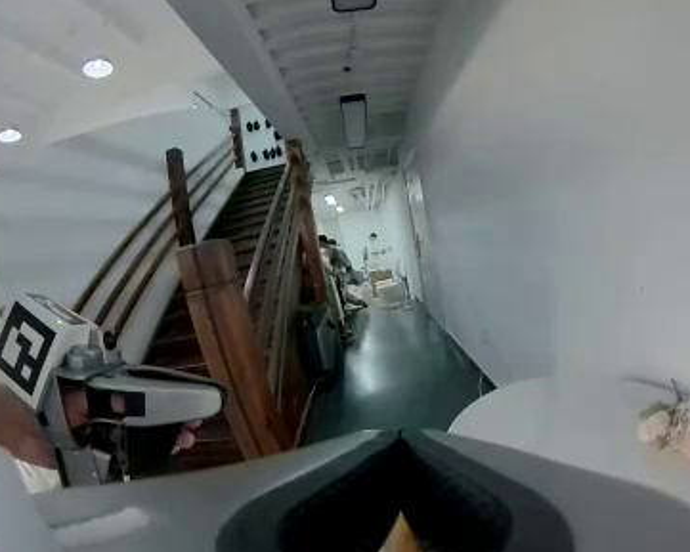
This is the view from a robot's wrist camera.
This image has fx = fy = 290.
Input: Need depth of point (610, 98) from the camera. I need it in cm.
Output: Around 50.3 cm.
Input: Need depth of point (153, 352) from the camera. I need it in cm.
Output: Around 226.4 cm.
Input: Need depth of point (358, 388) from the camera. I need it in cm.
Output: Around 246.8 cm.
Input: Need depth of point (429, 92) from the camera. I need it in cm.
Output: Around 216.5 cm.
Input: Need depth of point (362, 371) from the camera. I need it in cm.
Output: Around 278.6 cm.
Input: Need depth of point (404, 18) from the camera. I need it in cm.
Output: Around 157.0 cm.
